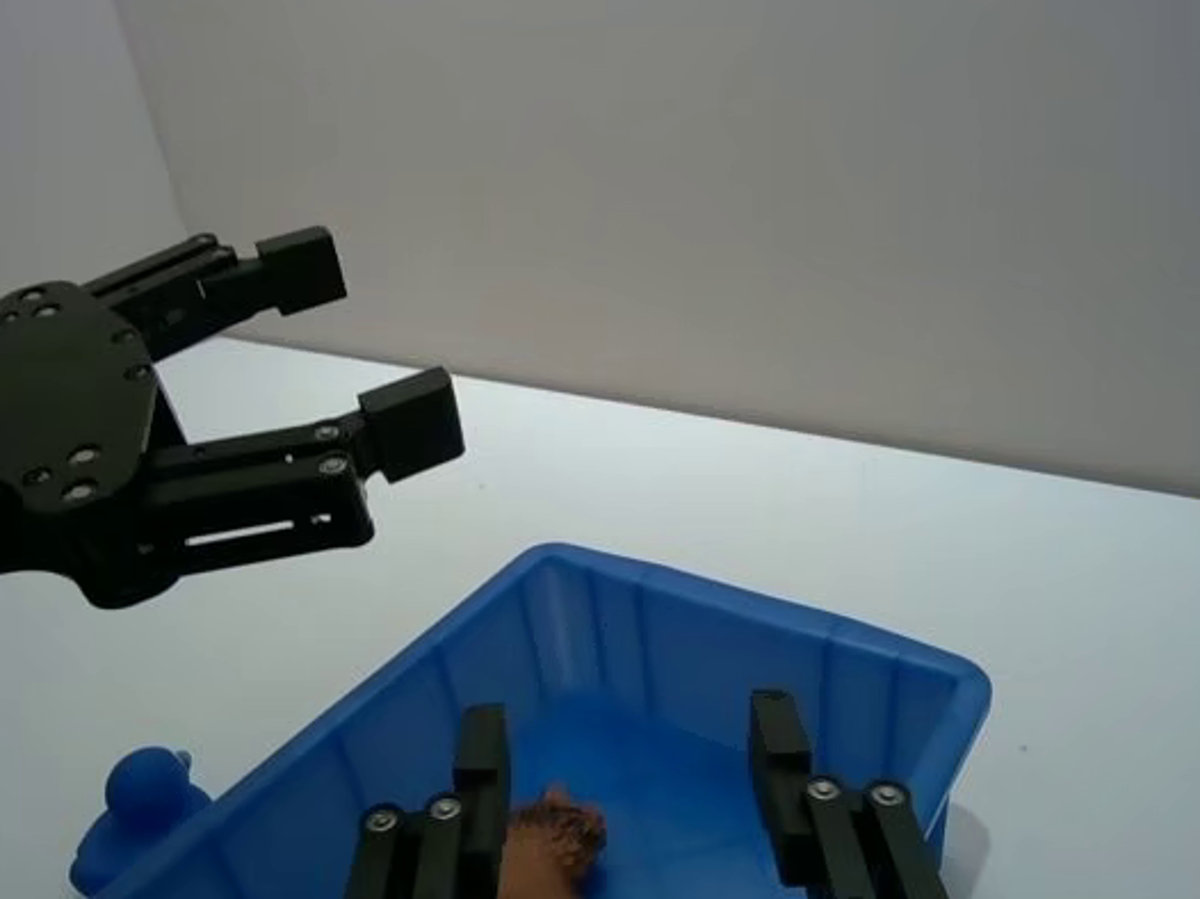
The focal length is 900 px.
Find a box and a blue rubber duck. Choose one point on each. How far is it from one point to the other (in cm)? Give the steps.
Box: at (630, 637), depth ≈ 34.7 cm
Blue rubber duck: at (147, 786), depth ≈ 31.5 cm
Gap in the image plane ≈ 17.8 cm
Depth gap = 34.7 - 31.5 = 3.2 cm
Total distance = sqrt(gap in the image plane^2 + depth gap^2) = sqrt(17.8^2 + 3.2^2) = 18.1 cm
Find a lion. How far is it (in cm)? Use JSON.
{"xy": [537, 854], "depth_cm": 28.4}
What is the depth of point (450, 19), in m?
0.566
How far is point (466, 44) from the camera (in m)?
0.568
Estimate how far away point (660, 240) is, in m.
0.564
